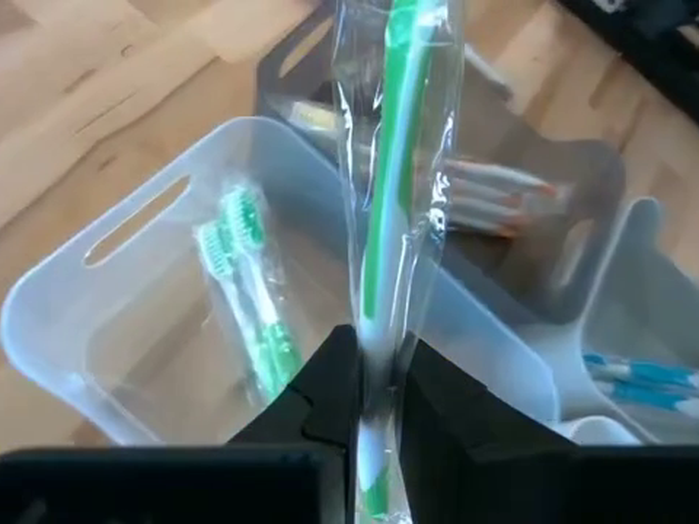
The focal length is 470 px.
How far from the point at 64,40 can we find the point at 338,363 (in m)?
0.289

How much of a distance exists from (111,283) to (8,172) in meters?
0.080

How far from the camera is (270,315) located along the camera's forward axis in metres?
0.219

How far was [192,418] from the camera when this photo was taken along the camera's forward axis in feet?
0.746

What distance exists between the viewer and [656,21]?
455 millimetres

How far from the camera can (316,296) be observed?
0.896ft

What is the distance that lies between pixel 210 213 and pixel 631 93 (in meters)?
0.438

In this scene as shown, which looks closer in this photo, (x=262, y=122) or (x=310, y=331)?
(x=262, y=122)

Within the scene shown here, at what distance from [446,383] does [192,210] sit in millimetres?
172

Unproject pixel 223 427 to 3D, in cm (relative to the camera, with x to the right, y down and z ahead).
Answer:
(-6.3, 8.2, 23.1)

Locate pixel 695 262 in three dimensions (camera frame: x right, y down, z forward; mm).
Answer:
(296, 1, 415)

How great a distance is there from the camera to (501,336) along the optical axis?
221mm

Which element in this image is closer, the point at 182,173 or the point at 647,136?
the point at 182,173

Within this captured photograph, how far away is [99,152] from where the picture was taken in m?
0.255

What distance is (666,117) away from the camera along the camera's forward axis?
0.473m

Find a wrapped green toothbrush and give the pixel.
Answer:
(396, 173)

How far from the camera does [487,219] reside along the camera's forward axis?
0.317m

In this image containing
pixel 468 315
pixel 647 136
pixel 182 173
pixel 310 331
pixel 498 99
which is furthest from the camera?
pixel 647 136
